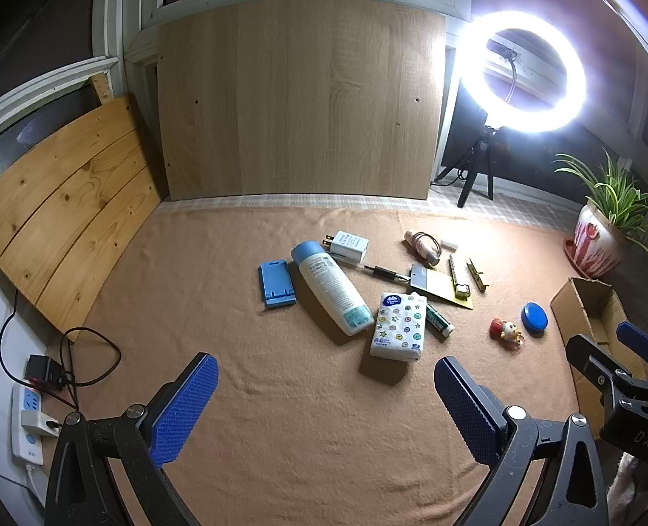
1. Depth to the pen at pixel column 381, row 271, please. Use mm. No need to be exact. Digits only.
368
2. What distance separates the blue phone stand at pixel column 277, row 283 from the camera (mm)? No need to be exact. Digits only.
352
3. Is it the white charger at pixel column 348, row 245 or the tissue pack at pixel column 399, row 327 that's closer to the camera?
tissue pack
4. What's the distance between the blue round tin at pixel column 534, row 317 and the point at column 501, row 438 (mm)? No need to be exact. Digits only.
369
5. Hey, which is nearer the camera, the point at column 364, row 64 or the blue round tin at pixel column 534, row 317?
blue round tin at pixel column 534, row 317
